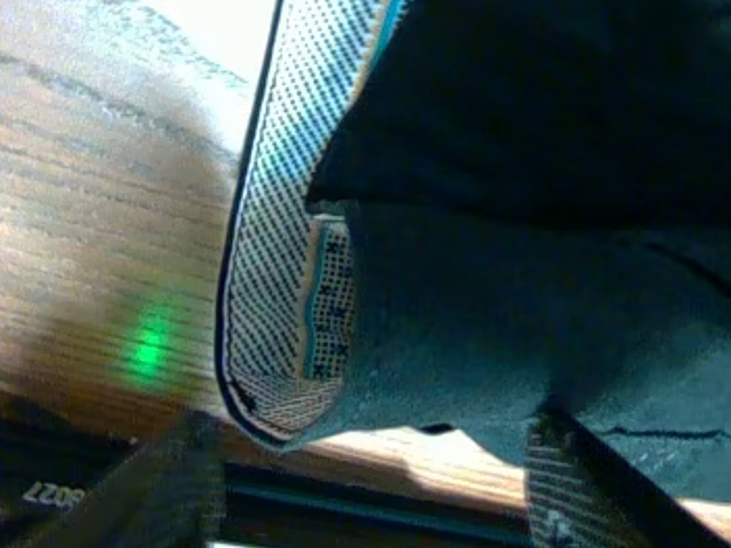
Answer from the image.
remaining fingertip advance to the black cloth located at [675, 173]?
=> About 7.2 cm.
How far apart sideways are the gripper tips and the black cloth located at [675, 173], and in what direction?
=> Best guess: 7.0 cm to the right.
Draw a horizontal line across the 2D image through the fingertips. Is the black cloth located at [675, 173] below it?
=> No.
